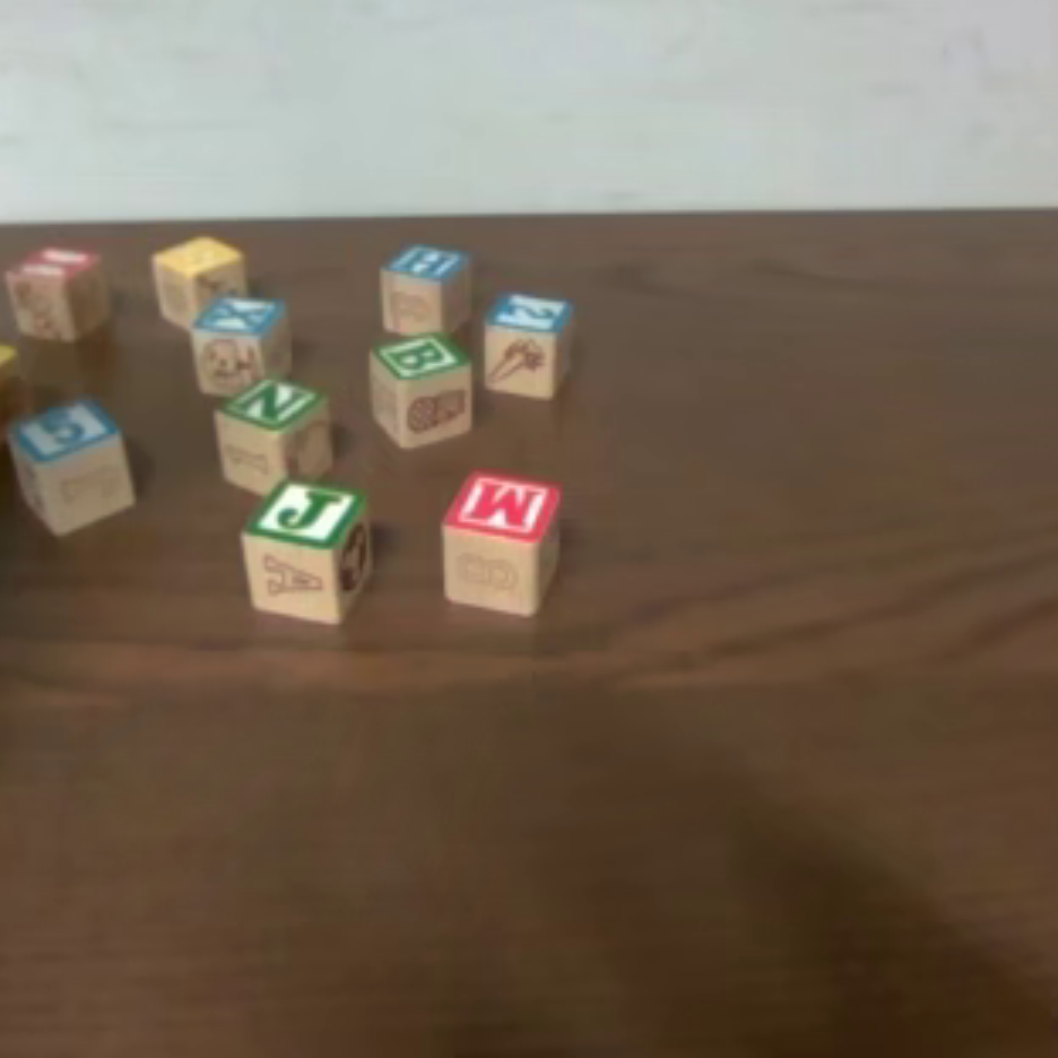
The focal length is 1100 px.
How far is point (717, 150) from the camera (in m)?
0.606
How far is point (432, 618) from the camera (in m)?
0.342
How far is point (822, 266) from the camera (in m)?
0.558
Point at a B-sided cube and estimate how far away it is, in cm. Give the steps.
Position in the image: (503, 513)
Opposite edges: (488, 605), (513, 479)
Span in pixels = sqrt((513 - 488)**2 + (605 - 479)**2) = 128 px
True span ~ 4.0 cm
Depth = focal length * true span / span in pixels = 1100 * 4.0 / 128 = 34.4 cm
